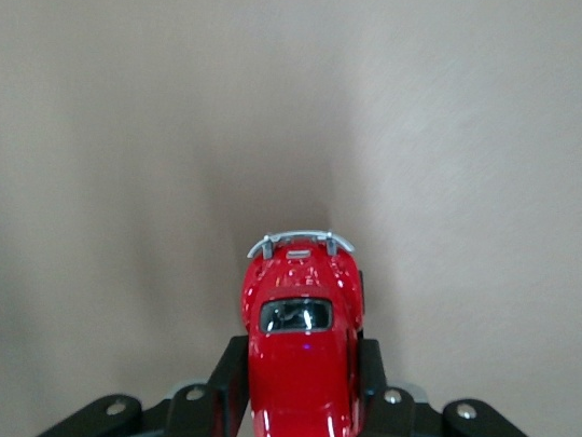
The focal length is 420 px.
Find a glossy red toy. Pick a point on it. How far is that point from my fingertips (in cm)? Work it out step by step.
Where the fingertips would meet: at (307, 364), depth ≈ 16.4 cm
Glossy red toy: at (302, 297), depth ≈ 14.3 cm
Ahead = object depth − fingertip depth = 14.3 − 16.4 = -2.1 cm
Right of the fingertips ≈ 0.0 cm
Down from the fingertips ≈ -3.1 cm
Total distance = √(ahead² + right² + down²) = √((-2.1)² + 0.0² + (-3.1)²) = 3.7 cm
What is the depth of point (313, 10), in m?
0.183
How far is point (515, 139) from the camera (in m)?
0.189
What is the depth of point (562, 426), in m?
0.204
